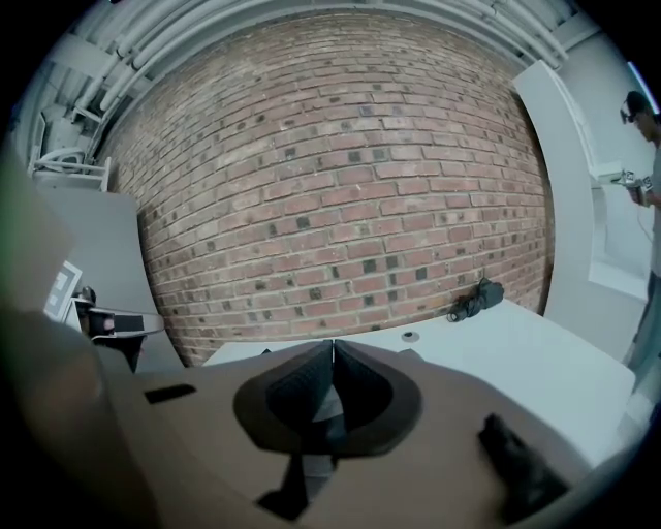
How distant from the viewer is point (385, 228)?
1.543 feet

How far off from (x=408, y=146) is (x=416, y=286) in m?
0.481

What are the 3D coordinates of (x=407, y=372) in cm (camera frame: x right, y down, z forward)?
(3.5, 5.1, 6.1)

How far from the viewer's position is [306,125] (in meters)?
0.409

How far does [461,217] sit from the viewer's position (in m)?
0.456

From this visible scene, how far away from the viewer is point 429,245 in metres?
0.477

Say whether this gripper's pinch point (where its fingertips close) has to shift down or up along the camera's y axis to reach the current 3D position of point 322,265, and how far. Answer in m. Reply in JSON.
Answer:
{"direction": "up", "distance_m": 0.053}

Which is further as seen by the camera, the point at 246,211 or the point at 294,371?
the point at 246,211

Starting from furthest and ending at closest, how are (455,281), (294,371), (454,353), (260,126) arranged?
(455,281), (260,126), (454,353), (294,371)

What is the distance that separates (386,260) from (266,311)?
1.491ft

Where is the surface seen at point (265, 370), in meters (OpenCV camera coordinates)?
(-0.032, 0.049, 0.062)

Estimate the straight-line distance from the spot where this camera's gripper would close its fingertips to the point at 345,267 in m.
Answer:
0.395

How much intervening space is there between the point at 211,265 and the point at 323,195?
485 millimetres

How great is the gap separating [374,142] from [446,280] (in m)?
0.539

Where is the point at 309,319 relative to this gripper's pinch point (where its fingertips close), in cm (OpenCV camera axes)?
(-8.0, 14.1, 42.6)

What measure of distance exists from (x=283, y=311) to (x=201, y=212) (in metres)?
0.484

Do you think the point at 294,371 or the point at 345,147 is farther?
the point at 345,147

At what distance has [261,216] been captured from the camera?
1.537ft

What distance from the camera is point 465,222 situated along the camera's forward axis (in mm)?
458

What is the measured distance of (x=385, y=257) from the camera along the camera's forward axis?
488 mm

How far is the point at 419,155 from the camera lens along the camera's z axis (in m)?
0.421

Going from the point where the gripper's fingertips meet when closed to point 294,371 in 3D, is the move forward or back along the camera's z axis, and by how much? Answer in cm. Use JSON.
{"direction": "back", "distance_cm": 4.2}

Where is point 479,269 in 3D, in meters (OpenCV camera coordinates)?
(0.581, 0.016, 0.488)

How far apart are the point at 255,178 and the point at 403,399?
1.950ft

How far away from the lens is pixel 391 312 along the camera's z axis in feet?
1.716

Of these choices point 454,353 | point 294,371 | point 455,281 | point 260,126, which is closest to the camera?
point 294,371
